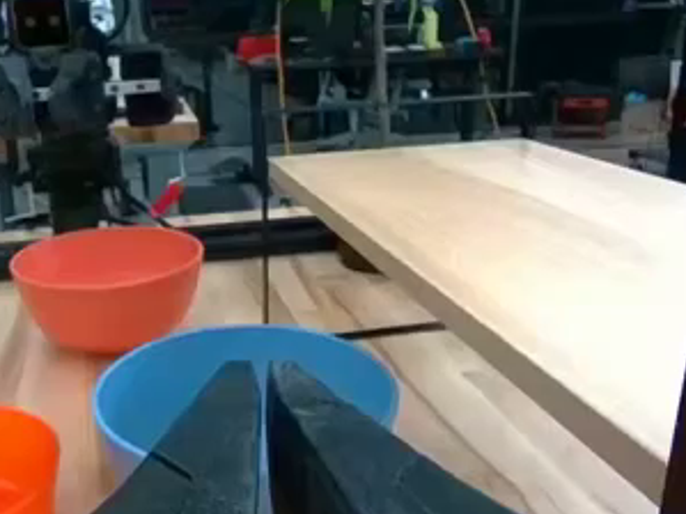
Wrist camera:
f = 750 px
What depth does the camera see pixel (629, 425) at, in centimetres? 19.6 cm, roughly.
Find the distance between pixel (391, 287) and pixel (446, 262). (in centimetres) 39.0 cm
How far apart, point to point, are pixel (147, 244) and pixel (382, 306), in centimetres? Looks like 20.6 cm.
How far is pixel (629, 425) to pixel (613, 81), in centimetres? I'd say 516.9 cm.
